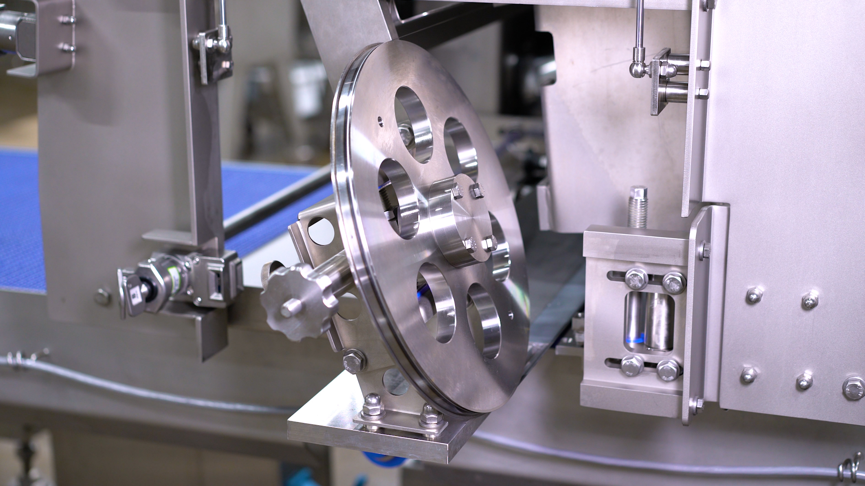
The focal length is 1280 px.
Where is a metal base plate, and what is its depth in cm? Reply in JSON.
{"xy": [352, 435], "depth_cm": 94.4}
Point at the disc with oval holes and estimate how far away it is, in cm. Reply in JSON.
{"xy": [430, 227], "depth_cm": 95.1}
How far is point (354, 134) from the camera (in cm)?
88.9
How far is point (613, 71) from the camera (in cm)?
114.0
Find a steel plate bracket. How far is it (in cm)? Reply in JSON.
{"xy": [704, 309], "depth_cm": 104.6}
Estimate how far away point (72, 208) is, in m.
1.20
